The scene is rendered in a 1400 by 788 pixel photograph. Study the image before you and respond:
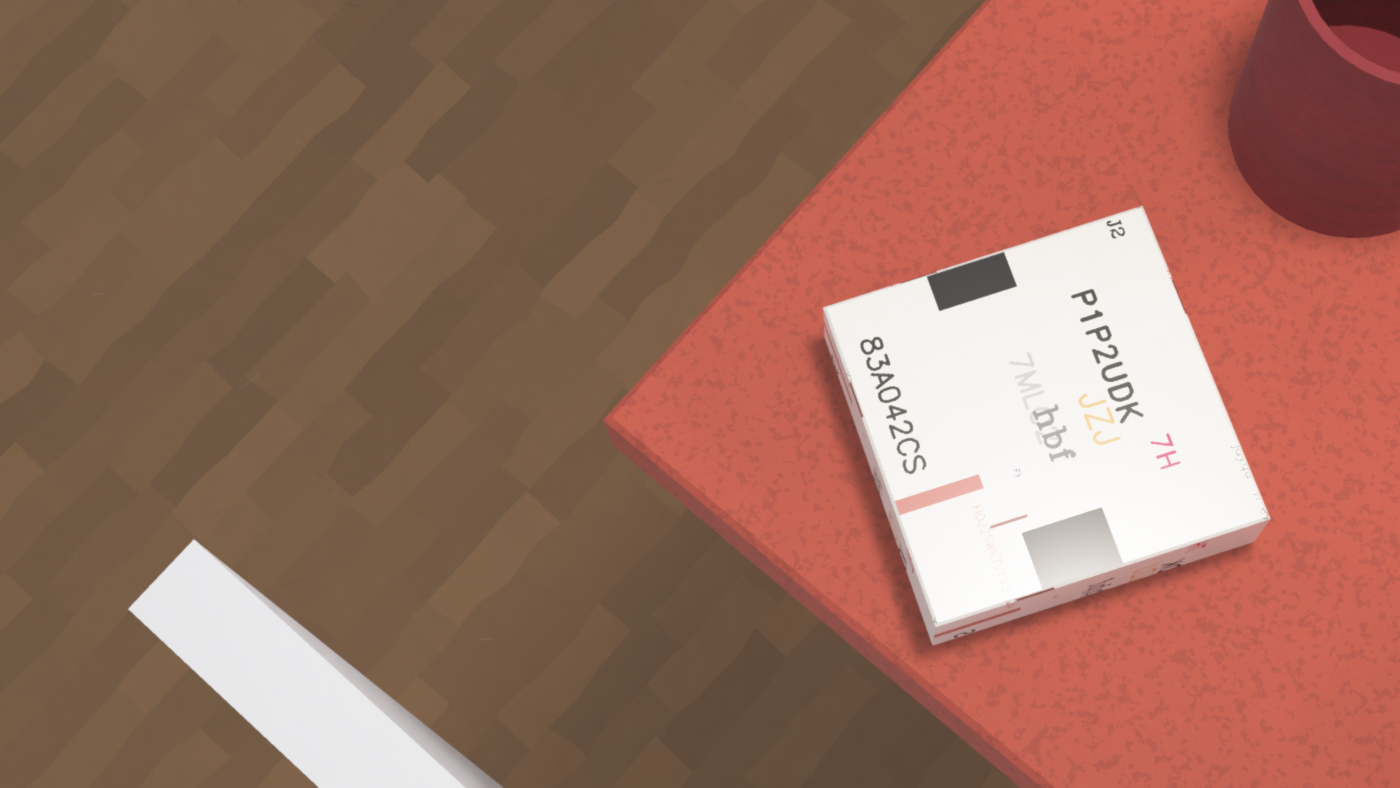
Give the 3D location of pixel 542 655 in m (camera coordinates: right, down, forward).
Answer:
(-0.092, 0.153, 1.265)

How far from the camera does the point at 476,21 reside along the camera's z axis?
1.393 m

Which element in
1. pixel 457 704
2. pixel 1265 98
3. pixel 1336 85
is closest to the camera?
pixel 1336 85

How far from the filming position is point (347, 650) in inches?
50.18

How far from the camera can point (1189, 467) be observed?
567 millimetres

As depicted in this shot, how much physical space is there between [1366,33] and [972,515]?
0.624 feet

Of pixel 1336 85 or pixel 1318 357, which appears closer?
pixel 1336 85

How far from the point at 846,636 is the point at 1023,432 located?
81mm

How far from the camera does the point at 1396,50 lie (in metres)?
0.622

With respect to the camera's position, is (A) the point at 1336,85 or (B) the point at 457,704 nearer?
(A) the point at 1336,85

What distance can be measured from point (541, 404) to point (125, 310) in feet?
0.888

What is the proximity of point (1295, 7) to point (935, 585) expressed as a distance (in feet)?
0.559

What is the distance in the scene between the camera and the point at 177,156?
137.9 cm

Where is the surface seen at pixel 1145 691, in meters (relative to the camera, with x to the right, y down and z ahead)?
(0.118, 0.079, 0.577)

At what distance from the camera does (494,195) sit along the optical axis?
4.446 feet

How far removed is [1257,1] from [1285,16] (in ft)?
0.315

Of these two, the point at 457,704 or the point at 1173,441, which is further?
the point at 457,704

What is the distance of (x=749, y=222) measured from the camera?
4.388 ft

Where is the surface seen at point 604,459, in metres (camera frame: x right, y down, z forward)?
(-0.057, 0.039, 1.298)

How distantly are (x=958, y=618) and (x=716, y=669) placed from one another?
0.705 meters

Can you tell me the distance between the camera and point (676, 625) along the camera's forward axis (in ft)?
4.150

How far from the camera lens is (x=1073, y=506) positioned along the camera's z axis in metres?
0.566

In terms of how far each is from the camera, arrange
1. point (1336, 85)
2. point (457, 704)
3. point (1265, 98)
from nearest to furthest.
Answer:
point (1336, 85)
point (1265, 98)
point (457, 704)
